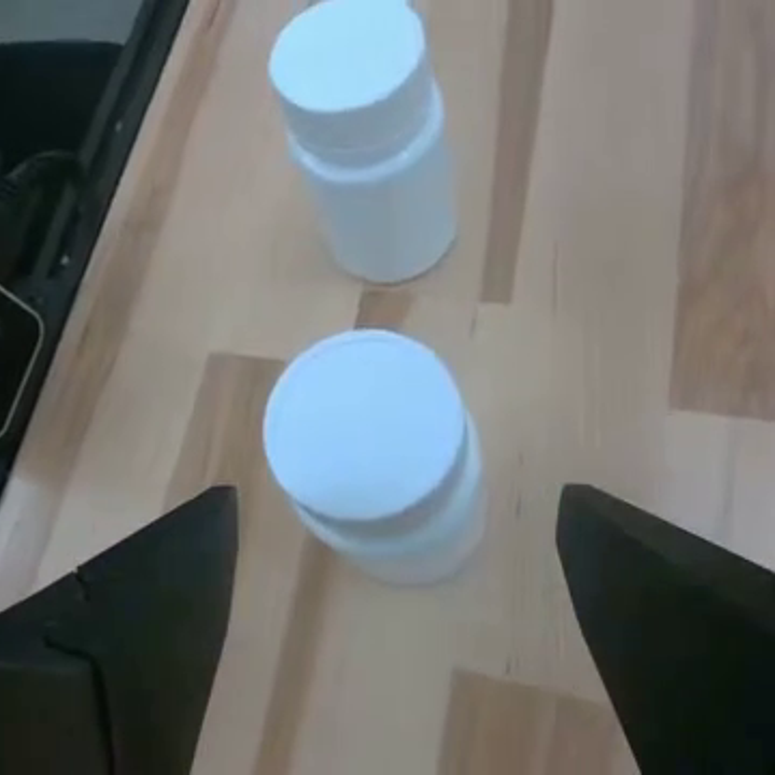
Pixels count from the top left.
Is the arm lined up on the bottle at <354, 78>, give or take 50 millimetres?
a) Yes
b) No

b) No

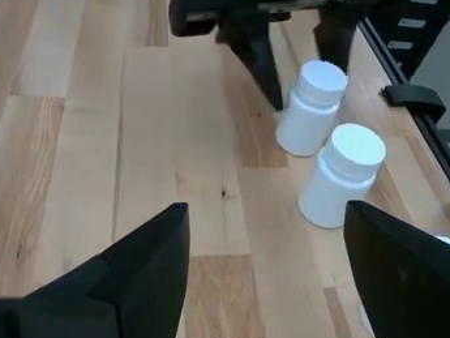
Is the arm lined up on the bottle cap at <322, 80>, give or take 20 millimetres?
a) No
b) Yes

a) No

